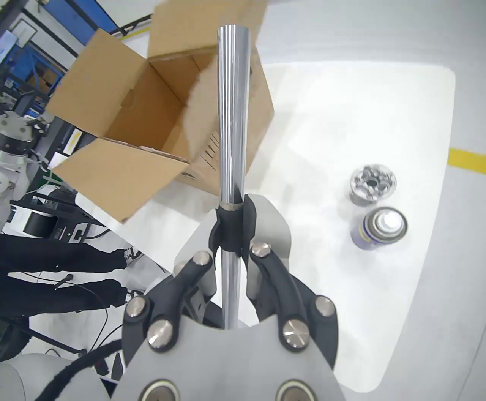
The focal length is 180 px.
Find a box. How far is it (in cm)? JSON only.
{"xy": [150, 113], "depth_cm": 48.2}
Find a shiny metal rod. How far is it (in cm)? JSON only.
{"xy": [233, 38], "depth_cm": 8.5}
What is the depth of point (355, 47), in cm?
116.2
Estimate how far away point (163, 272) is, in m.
1.147
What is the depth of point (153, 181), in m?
0.247
